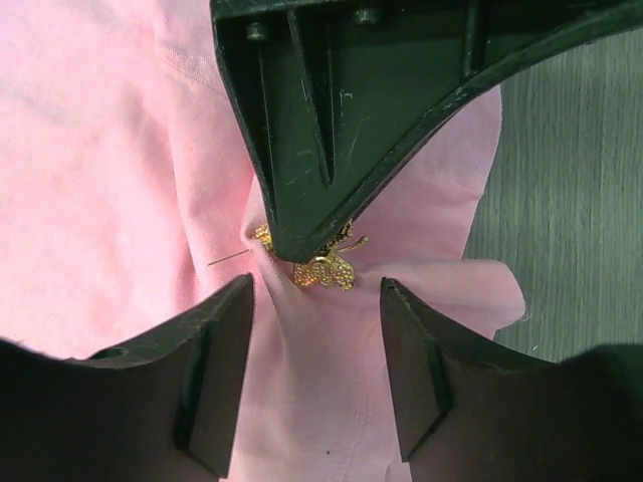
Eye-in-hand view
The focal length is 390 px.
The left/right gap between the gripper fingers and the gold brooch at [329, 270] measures 5 mm to the right.
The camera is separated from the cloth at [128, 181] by 186 mm.
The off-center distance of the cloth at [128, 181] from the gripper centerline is 90 mm to the left.
